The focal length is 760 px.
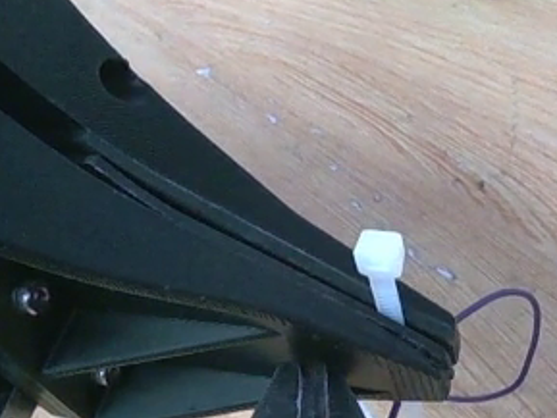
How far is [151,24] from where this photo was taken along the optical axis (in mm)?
472

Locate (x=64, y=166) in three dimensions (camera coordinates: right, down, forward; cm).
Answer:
(-3.3, -0.6, 12.2)

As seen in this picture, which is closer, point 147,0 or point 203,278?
point 203,278

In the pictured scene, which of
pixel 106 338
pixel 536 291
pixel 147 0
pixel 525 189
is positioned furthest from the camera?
pixel 147 0

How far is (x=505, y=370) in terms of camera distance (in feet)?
0.769

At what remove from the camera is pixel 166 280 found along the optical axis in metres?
0.123

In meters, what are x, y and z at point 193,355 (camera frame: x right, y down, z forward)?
(-0.017, 0.030, 0.156)

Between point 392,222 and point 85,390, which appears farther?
point 392,222

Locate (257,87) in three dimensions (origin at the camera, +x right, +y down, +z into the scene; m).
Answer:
(-0.010, -0.059, 0.386)

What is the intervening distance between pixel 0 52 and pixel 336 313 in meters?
0.068

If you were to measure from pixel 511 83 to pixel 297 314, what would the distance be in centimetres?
22.1

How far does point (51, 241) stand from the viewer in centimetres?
11.7

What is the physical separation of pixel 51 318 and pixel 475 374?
0.473ft

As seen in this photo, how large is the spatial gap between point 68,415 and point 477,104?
0.724 ft

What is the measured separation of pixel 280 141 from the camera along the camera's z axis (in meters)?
0.352

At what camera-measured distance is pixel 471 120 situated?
0.314 metres

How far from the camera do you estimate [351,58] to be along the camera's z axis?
1.219ft

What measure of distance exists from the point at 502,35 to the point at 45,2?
255mm

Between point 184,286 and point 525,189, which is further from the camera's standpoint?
point 525,189

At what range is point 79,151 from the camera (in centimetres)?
12.8

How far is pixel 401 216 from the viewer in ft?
0.965

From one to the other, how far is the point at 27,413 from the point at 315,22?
0.290 m

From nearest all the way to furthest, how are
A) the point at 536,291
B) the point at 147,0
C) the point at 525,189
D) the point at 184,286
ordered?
the point at 184,286
the point at 536,291
the point at 525,189
the point at 147,0
